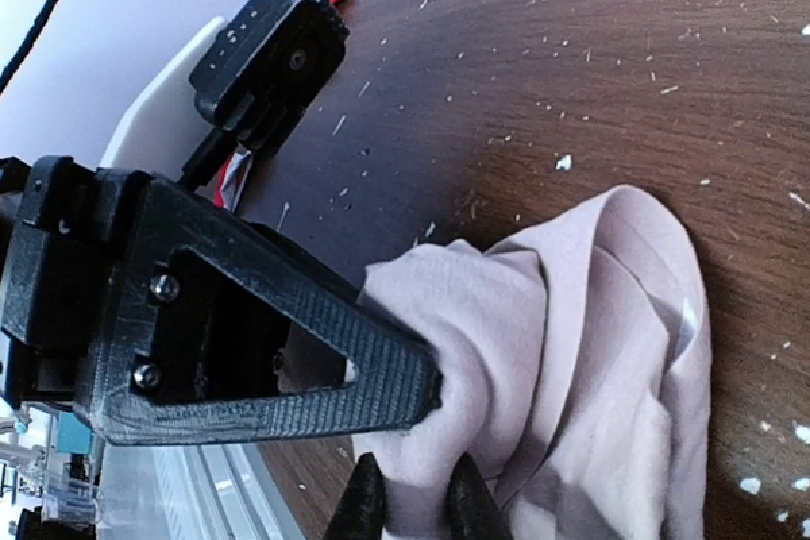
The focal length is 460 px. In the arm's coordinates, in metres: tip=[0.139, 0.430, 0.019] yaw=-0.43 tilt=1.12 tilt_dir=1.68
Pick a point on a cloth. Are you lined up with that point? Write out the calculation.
Cloth: pixel (569, 332)
Going straight down, the gripper lands at: (418, 474)
Gap right in the picture ~ 0.036 m
Gap up in the picture ~ 0.027 m
Picture right, in the arm's axes = (cos(yaw), sin(yaw)) = (cos(-0.43), sin(-0.43)) = (0.909, -0.417)
Picture up, in the arm's axes = (-sin(yaw), cos(yaw)) = (0.417, 0.909)
Move = gap right * picture right + gap up * picture up = 0.036 * (0.909, -0.417) + 0.027 * (0.417, 0.909) = (0.044, 0.010) m
Goal = tip + move = (0.139, 0.430) + (0.044, 0.010) = (0.183, 0.440) m
Length of the move = sqrt(0.044**2 + 0.010**2) = 0.045 m
Lined up (within 0.02 m)? 0.045 >= 0.02, so no
